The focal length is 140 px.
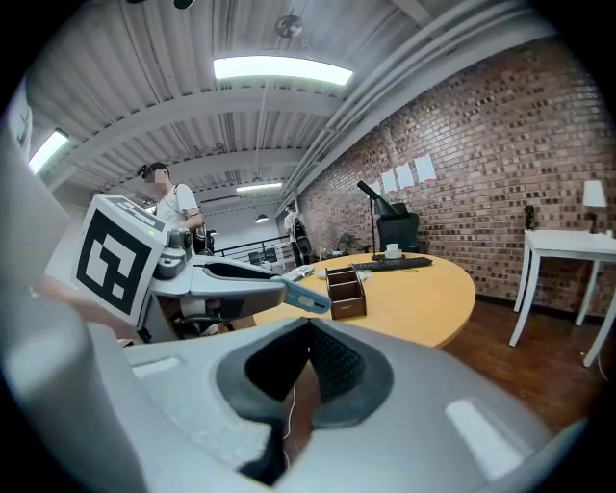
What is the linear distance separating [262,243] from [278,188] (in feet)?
6.481

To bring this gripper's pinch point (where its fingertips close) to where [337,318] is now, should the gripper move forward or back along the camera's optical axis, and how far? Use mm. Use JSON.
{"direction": "forward", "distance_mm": 286}

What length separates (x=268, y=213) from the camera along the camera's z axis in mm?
5029

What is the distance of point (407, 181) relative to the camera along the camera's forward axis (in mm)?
1614

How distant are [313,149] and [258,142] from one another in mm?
1105

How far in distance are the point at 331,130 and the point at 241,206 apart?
3.976 meters

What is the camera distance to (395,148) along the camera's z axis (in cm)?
161.8

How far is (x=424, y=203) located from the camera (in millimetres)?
1479

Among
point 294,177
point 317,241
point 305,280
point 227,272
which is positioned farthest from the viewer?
point 317,241

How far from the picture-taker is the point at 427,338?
230mm

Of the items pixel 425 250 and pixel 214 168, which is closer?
pixel 425 250

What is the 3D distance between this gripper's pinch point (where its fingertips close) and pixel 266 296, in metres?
0.047

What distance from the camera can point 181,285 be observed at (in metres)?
0.090

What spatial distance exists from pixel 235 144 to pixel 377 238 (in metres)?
3.325

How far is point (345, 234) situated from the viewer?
3032mm

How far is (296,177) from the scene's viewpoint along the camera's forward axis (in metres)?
3.973

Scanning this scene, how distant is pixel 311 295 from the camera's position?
192mm

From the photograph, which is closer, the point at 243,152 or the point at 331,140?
the point at 331,140

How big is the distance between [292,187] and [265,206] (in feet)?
3.917

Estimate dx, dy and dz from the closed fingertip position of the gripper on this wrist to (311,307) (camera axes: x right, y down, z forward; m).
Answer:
(0.010, 0.035, 0.090)

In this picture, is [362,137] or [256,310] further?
[362,137]

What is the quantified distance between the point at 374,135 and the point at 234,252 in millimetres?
4850

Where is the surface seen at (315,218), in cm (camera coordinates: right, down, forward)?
(18.3, -82.5, 430.5)

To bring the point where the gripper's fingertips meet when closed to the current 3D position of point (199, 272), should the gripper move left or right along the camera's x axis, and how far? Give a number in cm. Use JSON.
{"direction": "left", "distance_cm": 9.7}

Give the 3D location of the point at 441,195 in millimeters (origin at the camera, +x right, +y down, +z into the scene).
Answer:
(1500, -564, 1265)

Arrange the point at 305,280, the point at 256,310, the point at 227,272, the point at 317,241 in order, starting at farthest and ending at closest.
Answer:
the point at 317,241, the point at 305,280, the point at 227,272, the point at 256,310

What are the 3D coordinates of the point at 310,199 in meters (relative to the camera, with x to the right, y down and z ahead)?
(0.039, -1.388, 4.286)
